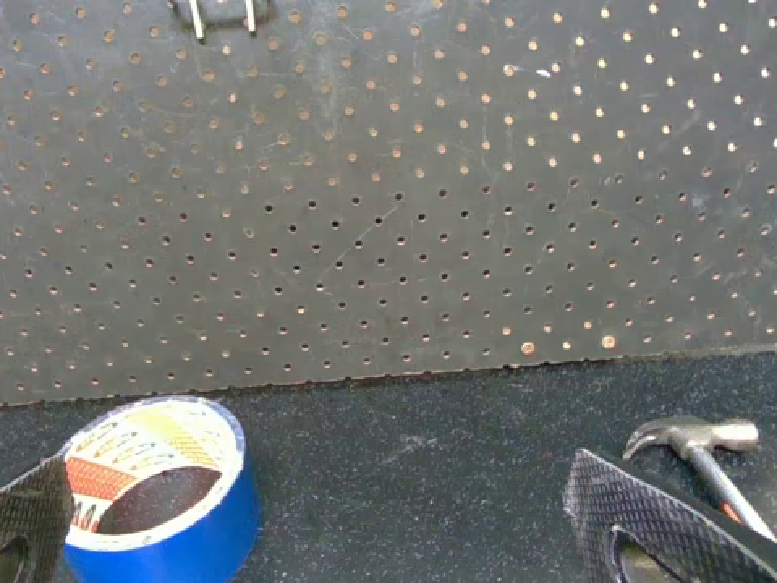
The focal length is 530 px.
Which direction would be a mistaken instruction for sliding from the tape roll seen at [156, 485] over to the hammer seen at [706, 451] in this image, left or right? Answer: Left
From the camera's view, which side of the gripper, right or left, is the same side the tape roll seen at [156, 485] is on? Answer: Left
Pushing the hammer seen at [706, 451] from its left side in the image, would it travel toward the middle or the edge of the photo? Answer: The edge
